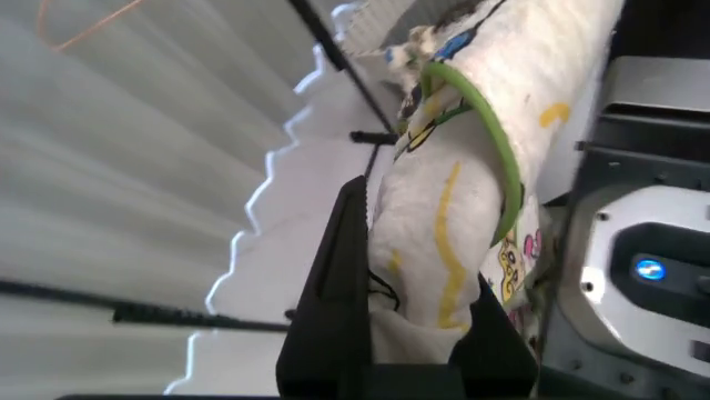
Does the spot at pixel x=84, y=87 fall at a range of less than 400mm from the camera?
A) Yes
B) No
B
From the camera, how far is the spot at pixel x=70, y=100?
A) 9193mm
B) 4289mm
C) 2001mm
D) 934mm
D
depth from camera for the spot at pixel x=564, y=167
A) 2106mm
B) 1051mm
B
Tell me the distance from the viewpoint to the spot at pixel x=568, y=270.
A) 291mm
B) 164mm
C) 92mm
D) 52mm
A
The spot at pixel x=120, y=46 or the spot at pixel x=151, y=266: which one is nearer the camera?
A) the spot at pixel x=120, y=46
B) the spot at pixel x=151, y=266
A
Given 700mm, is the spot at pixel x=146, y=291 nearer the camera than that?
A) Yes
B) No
B
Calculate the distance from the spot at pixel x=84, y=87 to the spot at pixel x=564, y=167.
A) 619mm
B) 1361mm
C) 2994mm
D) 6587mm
B
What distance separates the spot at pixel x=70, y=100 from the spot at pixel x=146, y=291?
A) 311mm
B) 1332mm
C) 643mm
C
